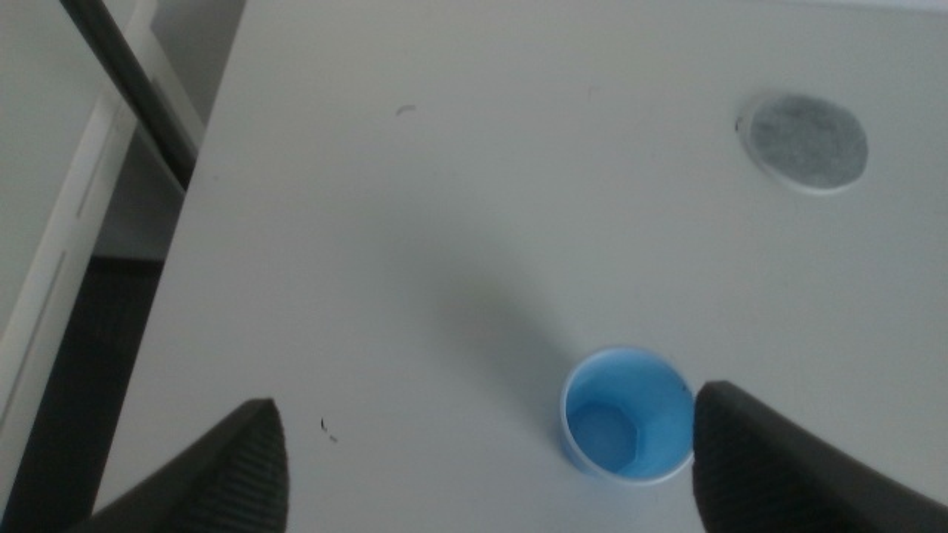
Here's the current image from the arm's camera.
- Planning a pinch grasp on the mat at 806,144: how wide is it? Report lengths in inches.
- About 3.6 inches
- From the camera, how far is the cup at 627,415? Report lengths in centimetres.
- About 40.5 centimetres
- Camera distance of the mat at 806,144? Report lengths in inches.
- About 19.7 inches
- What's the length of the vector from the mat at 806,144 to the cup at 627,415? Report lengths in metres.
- About 0.257 metres
